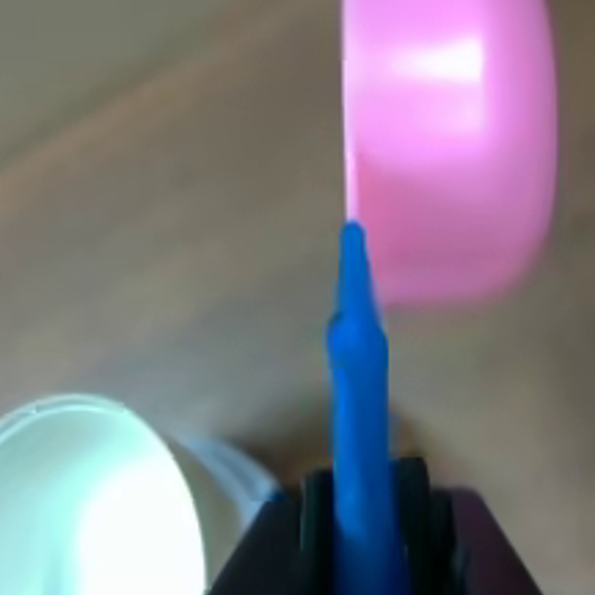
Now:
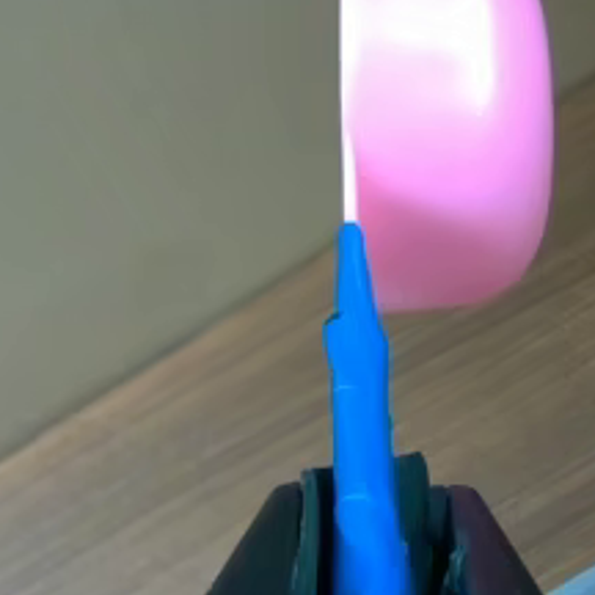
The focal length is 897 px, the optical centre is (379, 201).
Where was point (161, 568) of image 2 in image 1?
hidden
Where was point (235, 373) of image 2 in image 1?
out of view
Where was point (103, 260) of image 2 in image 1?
out of view
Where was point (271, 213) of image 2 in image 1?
out of view
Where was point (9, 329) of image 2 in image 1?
out of view
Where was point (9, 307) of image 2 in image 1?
out of view
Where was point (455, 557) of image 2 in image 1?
on the gripper
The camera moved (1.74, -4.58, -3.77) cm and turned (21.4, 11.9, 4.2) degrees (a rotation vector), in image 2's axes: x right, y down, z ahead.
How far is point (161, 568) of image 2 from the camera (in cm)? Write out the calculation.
Same point in image 1: hidden, so can't triangulate
Estimated depth ≈ 49.3 cm
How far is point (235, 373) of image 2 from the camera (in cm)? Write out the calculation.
Same point in image 1: out of view, so can't triangulate
Estimated depth ≈ 56.2 cm
